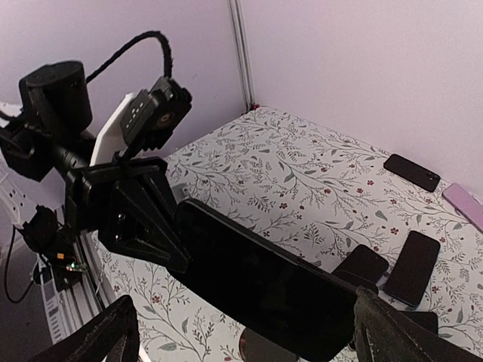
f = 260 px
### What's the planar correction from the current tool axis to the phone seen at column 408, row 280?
The gripper should go 27.4 cm right and 21.0 cm down.

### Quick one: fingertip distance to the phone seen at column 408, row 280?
Something like 38.7 cm.

